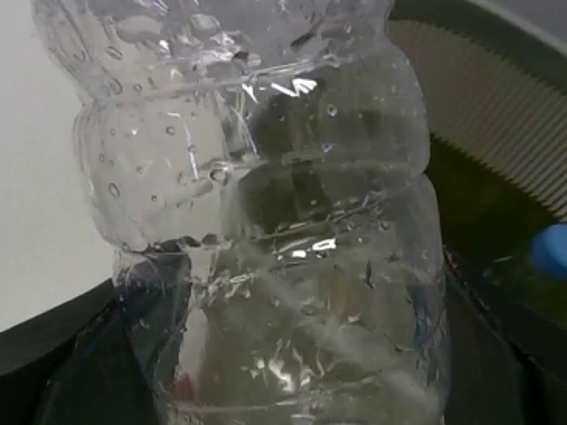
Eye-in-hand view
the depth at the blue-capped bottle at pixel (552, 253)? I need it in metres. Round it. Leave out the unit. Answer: 0.37
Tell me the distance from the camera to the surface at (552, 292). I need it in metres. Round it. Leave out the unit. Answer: 0.40
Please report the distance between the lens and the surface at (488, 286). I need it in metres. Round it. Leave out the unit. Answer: 0.11
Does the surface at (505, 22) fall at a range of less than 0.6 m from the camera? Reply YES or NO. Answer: YES
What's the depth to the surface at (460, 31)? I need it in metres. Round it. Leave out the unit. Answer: 0.36
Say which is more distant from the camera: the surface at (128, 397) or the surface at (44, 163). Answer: surface at (44, 163)
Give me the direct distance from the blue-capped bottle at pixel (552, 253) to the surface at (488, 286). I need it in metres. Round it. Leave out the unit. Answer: 0.29
